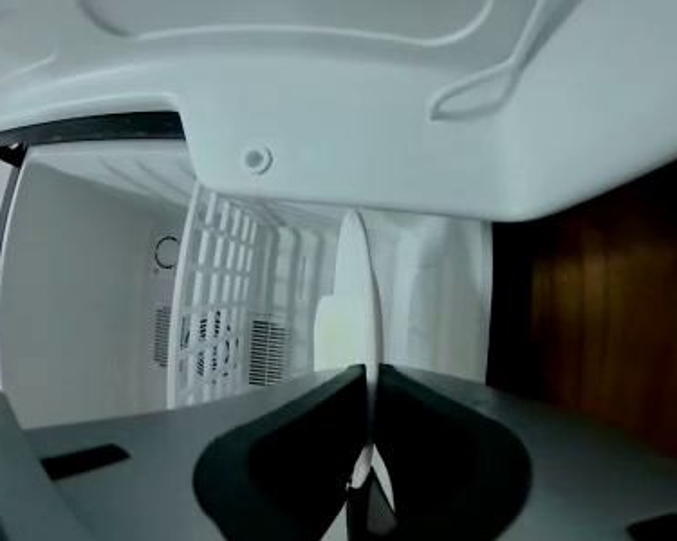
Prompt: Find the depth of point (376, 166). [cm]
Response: 9.8 cm

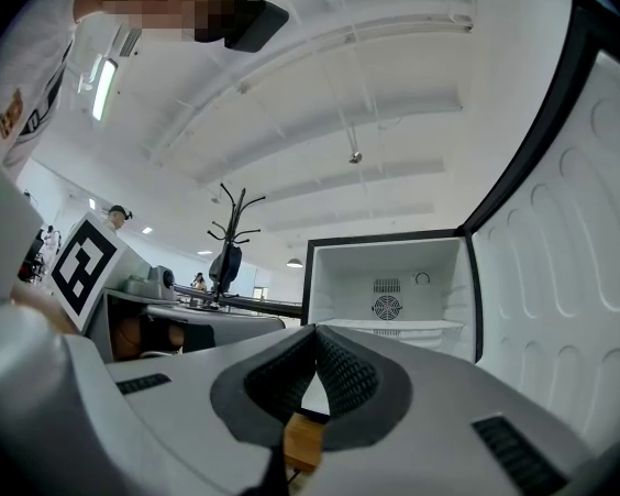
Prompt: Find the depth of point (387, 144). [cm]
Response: 294.8 cm

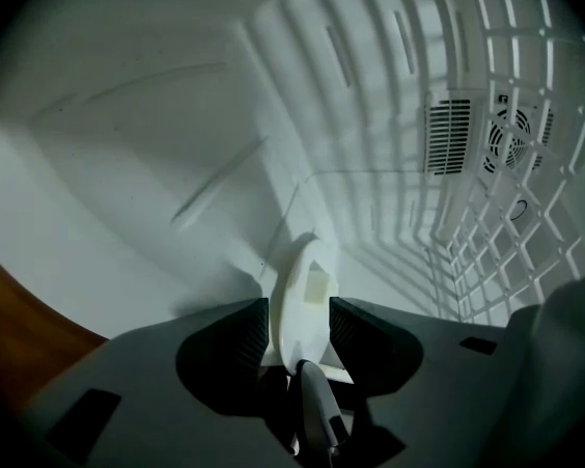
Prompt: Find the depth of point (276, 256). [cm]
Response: 14.6 cm

